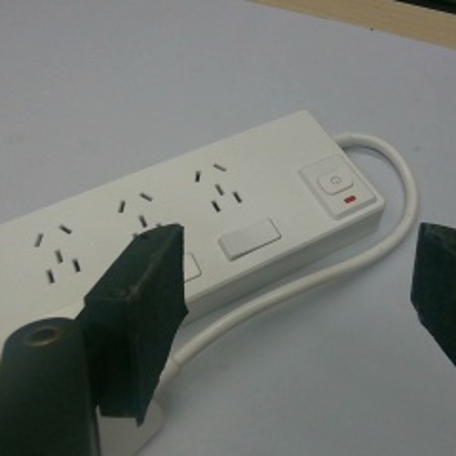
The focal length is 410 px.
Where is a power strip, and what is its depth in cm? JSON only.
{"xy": [268, 196], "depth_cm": 22.5}
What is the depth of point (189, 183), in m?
0.229
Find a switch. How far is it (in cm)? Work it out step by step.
Location: (249, 238)
Edge pixels: (223, 249), (274, 226)
Size in pixels = √((274 - 223)² + (249 - 226)²) = 56 px
Actual size ≈ 2.8 cm
Distance from the camera = focal length × actual size / size in pixels = 410 × 2.8 / 56 = 20.5 cm
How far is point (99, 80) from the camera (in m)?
0.312
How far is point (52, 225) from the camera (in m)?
0.214
